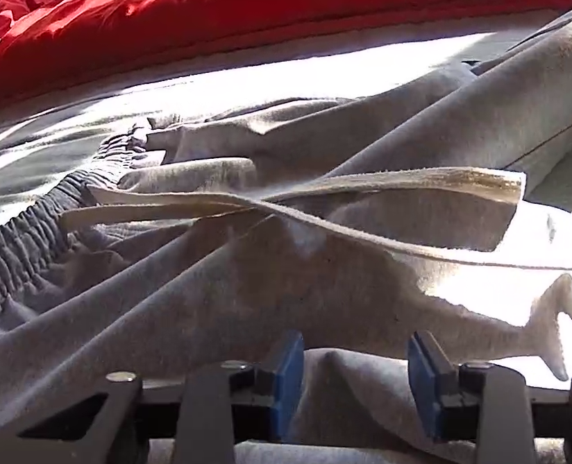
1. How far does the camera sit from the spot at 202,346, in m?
0.215 m
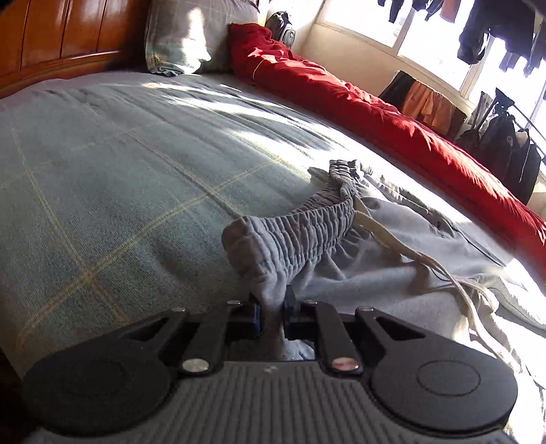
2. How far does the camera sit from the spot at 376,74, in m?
1.858 m
